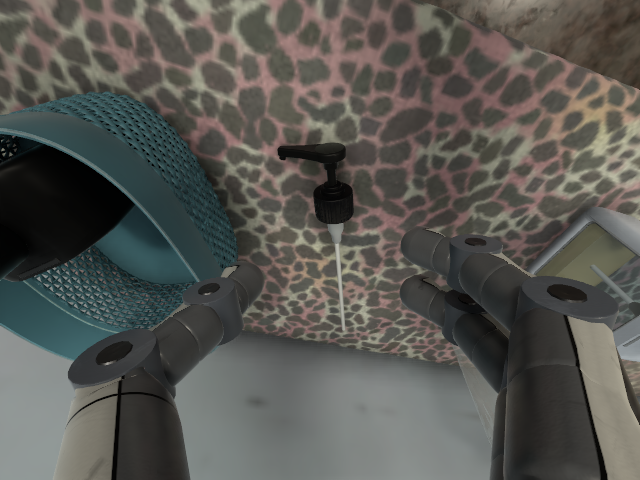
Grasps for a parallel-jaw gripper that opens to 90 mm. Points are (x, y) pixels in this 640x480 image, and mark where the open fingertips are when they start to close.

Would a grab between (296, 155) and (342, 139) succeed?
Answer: No

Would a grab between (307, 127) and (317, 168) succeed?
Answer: Yes

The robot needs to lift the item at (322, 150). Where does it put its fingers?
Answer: [[307, 129], [313, 166]]

